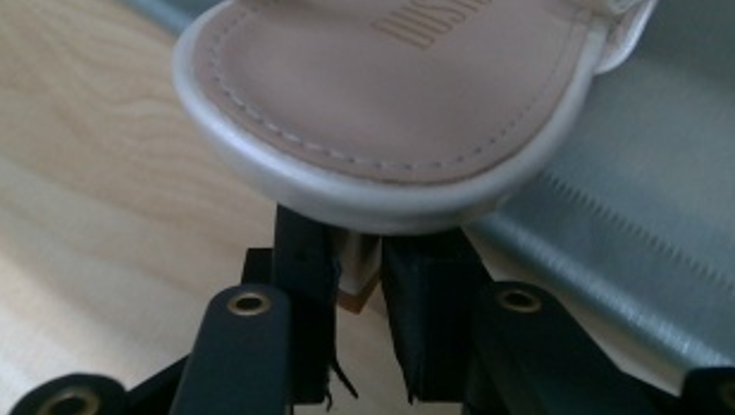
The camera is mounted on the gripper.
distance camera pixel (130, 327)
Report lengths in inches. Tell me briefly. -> In camera coordinates, pixel (130, 327) has a depth of 5.4 in.
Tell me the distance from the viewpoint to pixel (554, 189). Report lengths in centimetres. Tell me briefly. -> The distance between the lens and pixel (554, 189) is 15.5 cm.
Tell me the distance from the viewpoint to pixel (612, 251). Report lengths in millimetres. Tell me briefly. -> The z-distance from the camera to pixel (612, 251) is 149 mm.
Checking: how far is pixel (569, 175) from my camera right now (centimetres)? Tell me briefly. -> Pixel (569, 175) appears at a camera distance of 15.7 cm.
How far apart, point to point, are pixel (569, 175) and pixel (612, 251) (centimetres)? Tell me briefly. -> The direct distance between pixel (569, 175) and pixel (612, 251) works out to 2.4 cm.
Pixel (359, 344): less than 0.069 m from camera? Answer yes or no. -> no
